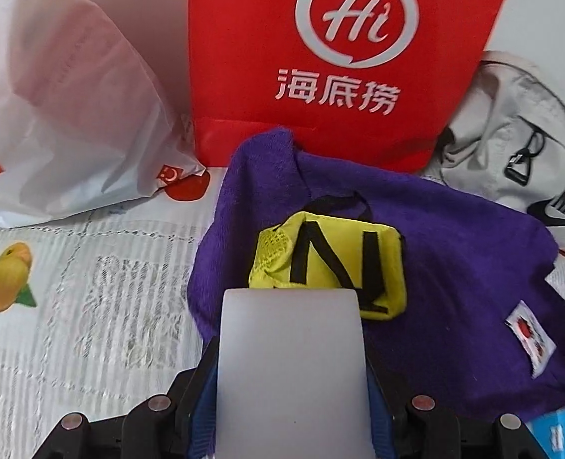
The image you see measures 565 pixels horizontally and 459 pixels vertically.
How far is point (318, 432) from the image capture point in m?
0.077

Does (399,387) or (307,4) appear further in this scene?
(307,4)

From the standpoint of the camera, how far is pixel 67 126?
5.70 inches

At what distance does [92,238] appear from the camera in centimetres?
21.2

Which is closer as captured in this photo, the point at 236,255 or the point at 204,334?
the point at 204,334

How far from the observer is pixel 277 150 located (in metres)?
0.231

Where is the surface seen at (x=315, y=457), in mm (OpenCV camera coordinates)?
(10, 68, 72)

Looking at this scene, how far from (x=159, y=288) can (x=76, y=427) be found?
14.6 centimetres

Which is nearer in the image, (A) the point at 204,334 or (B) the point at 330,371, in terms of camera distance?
(B) the point at 330,371

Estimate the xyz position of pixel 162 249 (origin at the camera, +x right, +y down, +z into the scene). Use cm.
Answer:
(-8.9, 1.4, 21.6)

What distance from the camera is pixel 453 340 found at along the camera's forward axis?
7.75 inches

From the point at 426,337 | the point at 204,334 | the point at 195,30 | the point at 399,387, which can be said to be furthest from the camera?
the point at 426,337

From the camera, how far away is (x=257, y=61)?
0.198 metres

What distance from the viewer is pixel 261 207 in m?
0.234

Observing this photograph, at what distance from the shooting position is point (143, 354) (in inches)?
6.60

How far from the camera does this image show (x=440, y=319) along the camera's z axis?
0.207 m

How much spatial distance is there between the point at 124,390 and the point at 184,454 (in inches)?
5.07

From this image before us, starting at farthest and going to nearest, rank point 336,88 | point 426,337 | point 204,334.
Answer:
1. point 336,88
2. point 426,337
3. point 204,334

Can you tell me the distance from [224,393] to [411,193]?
23.4 cm

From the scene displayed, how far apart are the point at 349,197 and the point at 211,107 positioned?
13.5cm

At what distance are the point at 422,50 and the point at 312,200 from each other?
15.4 centimetres

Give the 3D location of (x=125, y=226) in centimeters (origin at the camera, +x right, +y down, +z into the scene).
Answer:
(-12.5, -0.6, 22.3)

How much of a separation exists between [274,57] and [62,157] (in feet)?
0.519
